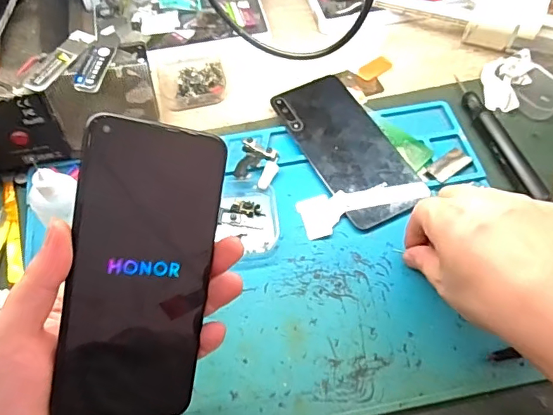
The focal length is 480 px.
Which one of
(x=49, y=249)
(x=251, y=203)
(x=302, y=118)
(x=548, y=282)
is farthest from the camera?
(x=302, y=118)

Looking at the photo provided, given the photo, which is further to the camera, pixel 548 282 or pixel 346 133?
pixel 346 133

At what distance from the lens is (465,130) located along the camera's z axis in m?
0.437

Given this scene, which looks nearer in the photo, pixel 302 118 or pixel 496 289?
pixel 496 289

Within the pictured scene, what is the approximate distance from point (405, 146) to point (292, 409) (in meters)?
0.241

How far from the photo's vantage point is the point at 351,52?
0.495m

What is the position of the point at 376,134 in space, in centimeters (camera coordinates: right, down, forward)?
(8.7, -6.4, 43.0)

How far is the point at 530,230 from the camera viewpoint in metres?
0.271

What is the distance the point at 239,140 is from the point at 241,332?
0.564 ft

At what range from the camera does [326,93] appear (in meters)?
0.454

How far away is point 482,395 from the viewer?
0.323m

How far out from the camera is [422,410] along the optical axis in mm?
316

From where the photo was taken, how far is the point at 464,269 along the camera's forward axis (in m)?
0.275

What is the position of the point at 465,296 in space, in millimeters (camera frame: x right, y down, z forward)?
(107, 50, 276)

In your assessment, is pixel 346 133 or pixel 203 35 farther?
pixel 203 35

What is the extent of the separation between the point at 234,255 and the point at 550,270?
0.165 metres

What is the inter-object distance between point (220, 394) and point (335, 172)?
201mm

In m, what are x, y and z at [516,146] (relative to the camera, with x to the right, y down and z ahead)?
(0.204, -0.052, 0.426)

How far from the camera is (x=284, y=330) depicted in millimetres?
340

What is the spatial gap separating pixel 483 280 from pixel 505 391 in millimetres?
109

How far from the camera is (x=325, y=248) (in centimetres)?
37.6

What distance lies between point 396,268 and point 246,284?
114mm

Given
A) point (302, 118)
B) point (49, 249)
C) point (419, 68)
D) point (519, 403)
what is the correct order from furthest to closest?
point (419, 68) → point (302, 118) → point (519, 403) → point (49, 249)
